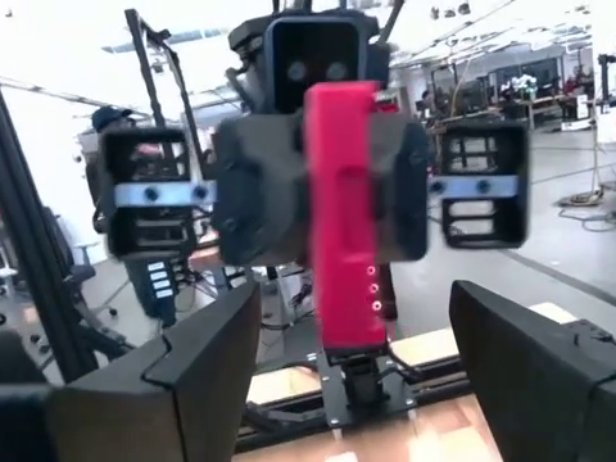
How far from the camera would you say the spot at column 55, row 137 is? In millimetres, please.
The depth is 4172 millimetres.
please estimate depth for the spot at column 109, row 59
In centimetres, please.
It's about 444 centimetres away.
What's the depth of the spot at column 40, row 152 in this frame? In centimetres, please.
Close to 409 centimetres.
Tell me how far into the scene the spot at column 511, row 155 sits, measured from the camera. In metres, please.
0.19 metres.
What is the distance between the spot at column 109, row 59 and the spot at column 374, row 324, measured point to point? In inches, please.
Around 203 inches, point to point.
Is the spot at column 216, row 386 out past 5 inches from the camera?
no
